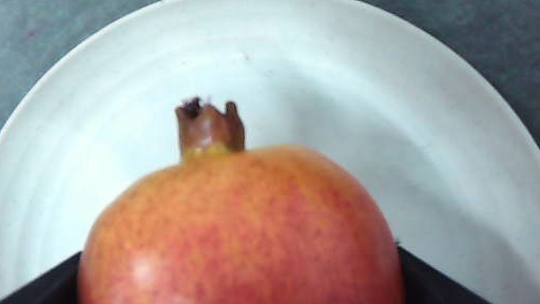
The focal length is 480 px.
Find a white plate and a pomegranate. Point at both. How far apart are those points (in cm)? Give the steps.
White plate: pixel (325, 73), depth: about 17.4 cm
Pomegranate: pixel (240, 282), depth: about 8.0 cm
Offset in the image plane: about 5.9 cm
Depth offset = 17.4 - 8.0 = 9.4 cm
Straight-line distance = sqrt(offset in the image plane^2 + depth offset^2) = sqrt(5.9^2 + 9.4^2) = 11.1 cm
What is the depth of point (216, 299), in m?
0.079
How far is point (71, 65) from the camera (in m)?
0.176
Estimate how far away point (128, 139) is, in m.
0.189
